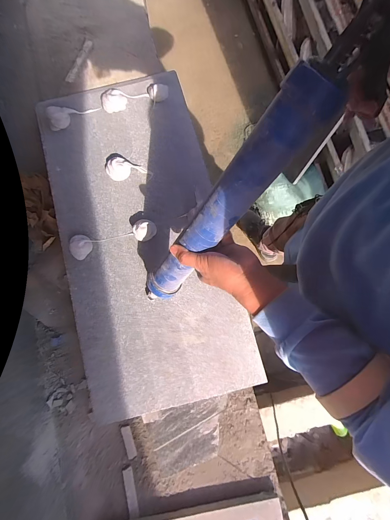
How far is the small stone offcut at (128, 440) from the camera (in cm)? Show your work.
Endpoints: (124, 426), (133, 459)
Actual size: about 7.1 cm
Size in the image = sqrt((133 - 124)^2 + (459 - 426)^2) = 34 px
Focal length: about 250 px
Depth = focal length * actual size / size in the image = 250 * 7.1 / 34 = 52.2 cm
